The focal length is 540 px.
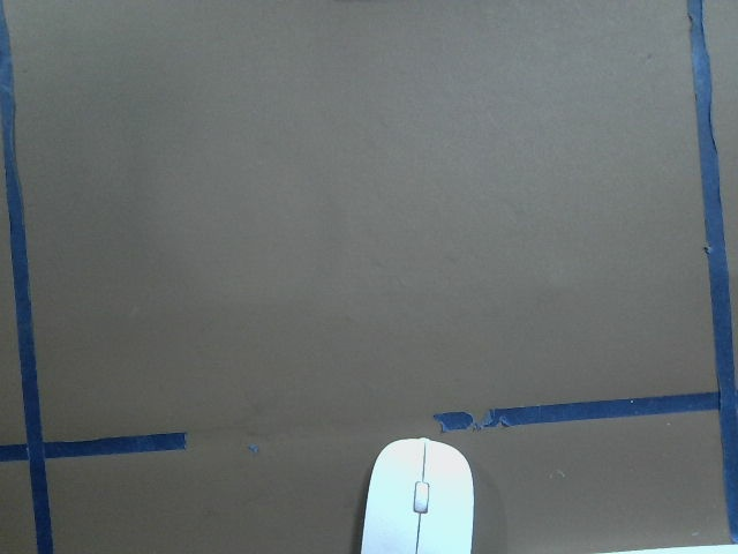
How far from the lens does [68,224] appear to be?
1.033 feet

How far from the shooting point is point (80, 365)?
1.032 ft

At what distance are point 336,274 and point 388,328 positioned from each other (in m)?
0.043

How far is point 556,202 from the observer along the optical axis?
299 millimetres

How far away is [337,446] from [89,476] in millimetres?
148

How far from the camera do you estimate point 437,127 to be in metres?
0.303

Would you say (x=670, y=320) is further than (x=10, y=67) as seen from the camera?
No

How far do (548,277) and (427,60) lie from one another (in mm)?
140

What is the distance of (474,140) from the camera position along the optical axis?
30.1 centimetres

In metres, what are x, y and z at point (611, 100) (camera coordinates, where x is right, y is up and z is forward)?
(0.134, 0.099, 0.297)

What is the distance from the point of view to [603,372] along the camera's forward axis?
298mm

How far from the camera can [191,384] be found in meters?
0.311

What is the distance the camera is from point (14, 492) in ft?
1.038

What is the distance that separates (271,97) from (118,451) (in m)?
0.224

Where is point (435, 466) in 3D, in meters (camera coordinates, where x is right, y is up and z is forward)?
(0.035, -0.100, 0.287)

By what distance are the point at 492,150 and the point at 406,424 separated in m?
0.162

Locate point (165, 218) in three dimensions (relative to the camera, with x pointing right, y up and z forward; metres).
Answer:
(-0.118, 0.036, 0.312)

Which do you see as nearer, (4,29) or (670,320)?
(670,320)

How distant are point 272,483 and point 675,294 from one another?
249 millimetres

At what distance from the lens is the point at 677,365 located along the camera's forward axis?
29.5cm
